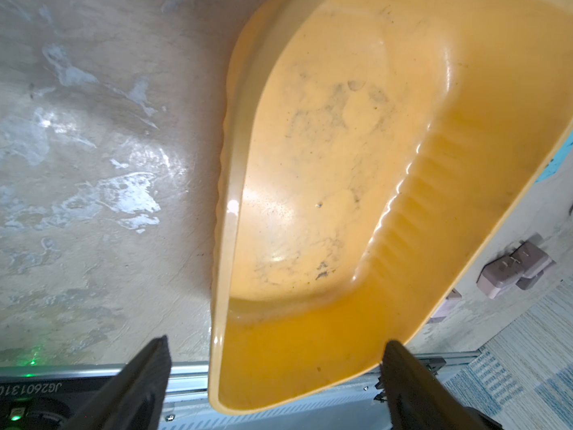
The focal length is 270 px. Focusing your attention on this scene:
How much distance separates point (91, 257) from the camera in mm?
153

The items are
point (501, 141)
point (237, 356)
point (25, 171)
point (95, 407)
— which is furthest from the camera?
point (237, 356)

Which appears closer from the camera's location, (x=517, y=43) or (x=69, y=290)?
(x=517, y=43)

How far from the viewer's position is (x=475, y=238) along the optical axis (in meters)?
0.168

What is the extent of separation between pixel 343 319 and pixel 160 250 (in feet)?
0.540

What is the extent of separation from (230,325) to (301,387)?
0.067 m

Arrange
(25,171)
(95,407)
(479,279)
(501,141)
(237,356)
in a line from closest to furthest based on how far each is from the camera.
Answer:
(95,407), (25,171), (501,141), (237,356), (479,279)

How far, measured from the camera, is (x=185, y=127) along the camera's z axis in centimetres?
12.9

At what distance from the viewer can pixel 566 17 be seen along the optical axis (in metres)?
0.094

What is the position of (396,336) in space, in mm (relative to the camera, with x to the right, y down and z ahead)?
(88, 90, 223)

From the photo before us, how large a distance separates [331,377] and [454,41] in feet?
0.739

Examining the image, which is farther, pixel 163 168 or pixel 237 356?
pixel 237 356

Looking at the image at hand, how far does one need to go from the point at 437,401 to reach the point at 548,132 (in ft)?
0.442

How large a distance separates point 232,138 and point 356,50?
9.9cm

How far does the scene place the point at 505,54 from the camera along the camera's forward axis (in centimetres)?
13.1

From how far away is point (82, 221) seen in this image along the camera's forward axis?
0.139m

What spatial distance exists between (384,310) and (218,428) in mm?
275

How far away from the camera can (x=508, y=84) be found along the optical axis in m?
0.138

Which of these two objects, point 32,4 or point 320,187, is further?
point 320,187

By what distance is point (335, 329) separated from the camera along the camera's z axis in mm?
242

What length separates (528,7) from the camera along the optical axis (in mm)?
91

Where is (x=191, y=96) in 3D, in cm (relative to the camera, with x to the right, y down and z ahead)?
(-4.4, -5.1, 12.2)

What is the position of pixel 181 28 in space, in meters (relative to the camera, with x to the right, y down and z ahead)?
(-0.043, -0.071, 0.106)
